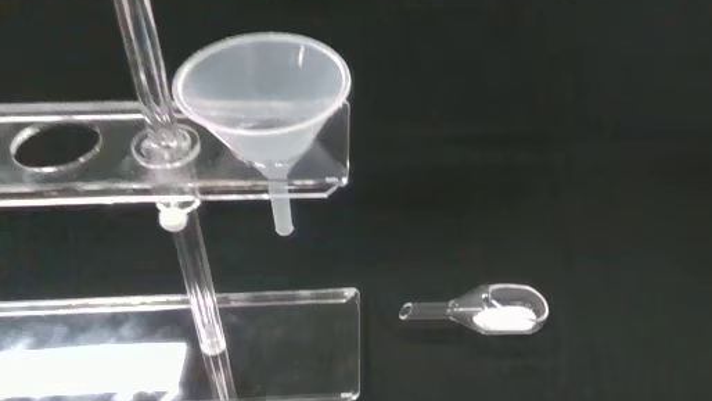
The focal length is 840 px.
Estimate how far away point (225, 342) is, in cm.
57.6
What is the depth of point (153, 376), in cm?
56.2
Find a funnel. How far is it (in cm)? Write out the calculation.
Location: (263, 90)
Edge pixels: (233, 151), (344, 63)
Span in the image = √((344 - 233)² + (151 - 63)²) = 142 px
Physical span ≈ 7.5 cm
Depth = focal length · physical span / span in the image = 840 · 7.5 / 142 = 44.4 cm
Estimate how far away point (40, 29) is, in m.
0.876
